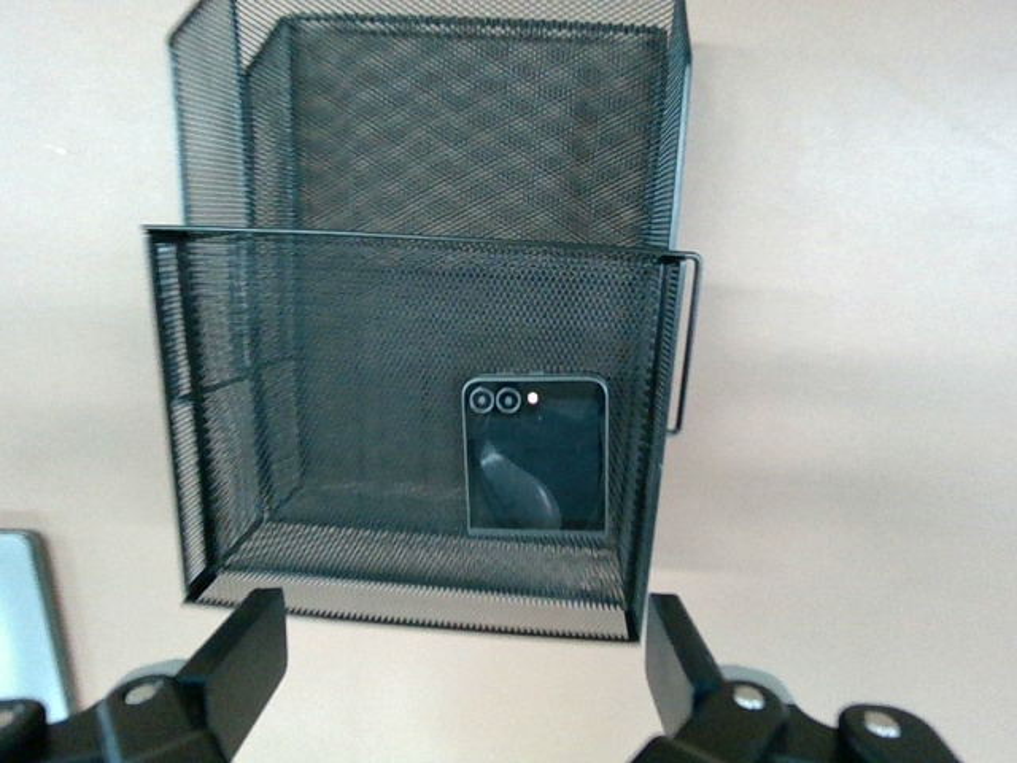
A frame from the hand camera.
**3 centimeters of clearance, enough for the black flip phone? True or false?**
False.

